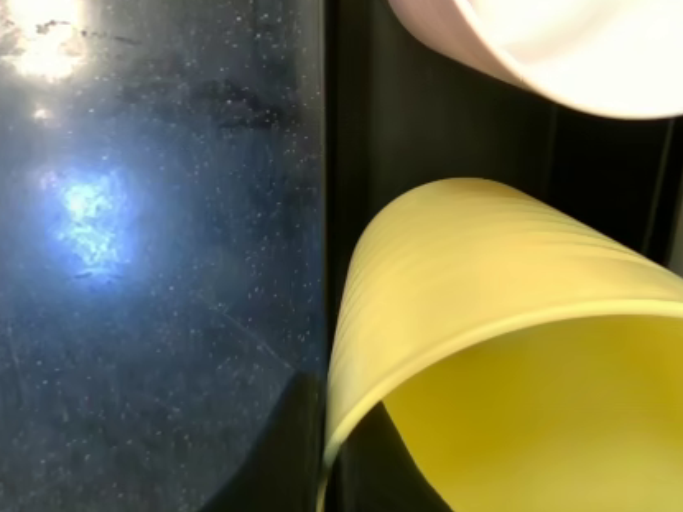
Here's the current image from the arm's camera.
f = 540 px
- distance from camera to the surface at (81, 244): 7 inches
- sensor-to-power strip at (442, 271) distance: not visible
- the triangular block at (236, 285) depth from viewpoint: not in view
